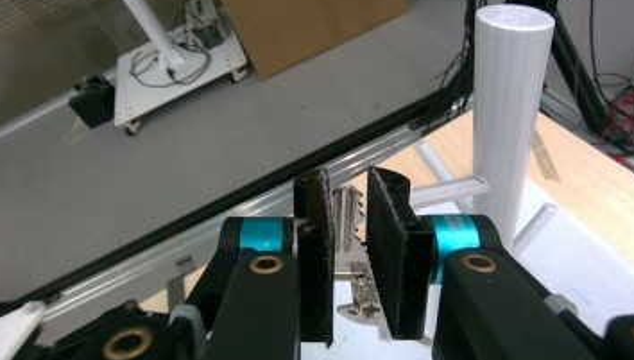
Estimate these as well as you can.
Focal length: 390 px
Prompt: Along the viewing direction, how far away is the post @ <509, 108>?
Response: 0.4 ft

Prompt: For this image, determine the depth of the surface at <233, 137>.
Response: 5.0 ft

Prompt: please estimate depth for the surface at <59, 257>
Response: 4.6 ft

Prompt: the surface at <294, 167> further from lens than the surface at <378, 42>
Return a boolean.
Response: false

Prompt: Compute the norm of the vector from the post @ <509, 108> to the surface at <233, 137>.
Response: 4.8 ft

